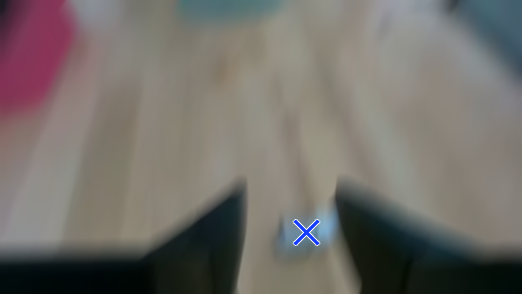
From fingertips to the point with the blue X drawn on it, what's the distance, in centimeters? 8.0 cm away.
